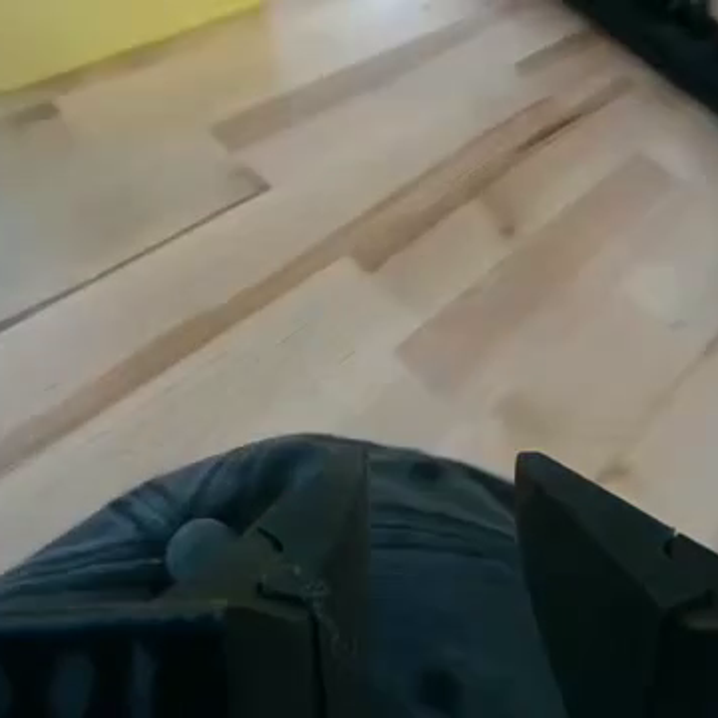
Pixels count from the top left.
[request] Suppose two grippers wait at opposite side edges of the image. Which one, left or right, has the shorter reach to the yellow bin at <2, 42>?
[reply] Left
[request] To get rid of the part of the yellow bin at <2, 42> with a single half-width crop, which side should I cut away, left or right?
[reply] Left
